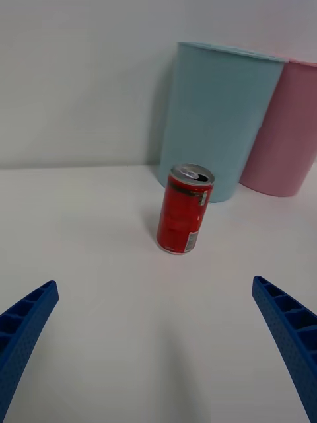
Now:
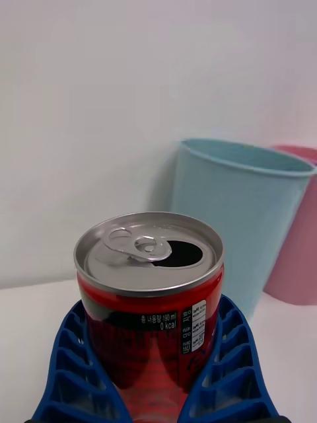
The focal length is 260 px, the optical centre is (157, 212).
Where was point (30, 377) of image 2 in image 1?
[61, 209]
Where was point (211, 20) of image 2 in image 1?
out of view
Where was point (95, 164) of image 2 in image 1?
[108, 55]
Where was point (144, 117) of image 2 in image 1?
[150, 12]
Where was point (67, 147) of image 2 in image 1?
[85, 36]
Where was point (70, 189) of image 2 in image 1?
[87, 78]
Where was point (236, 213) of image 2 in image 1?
[219, 89]
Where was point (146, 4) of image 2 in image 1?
out of view
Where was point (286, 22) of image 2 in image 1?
out of view
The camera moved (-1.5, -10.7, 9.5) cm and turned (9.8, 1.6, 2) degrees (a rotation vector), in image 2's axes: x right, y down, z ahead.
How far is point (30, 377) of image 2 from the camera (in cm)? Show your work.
Same point in image 1: (61, 209)
Lens distortion: small
Corrected for the turn = (61, 209) rotated by (-9.8, -1.6, -2) degrees = (52, 258)
Disparity in y = 258 - 377 = -119 px
Pixels from centre = 258 - 212 = 46 px
Depth = (focal length × move down - pixels from centre × move ahead) / disparity = (260 × (-10.7) - 46 × 9.5) / (-119) = (-2782 - 437) / (-119) = -3219 / (-119) = 27.1 cm
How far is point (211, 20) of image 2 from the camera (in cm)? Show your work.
Same point in image 1: out of view, so can't triangulate
Depth by eye ≈ 31.7 cm
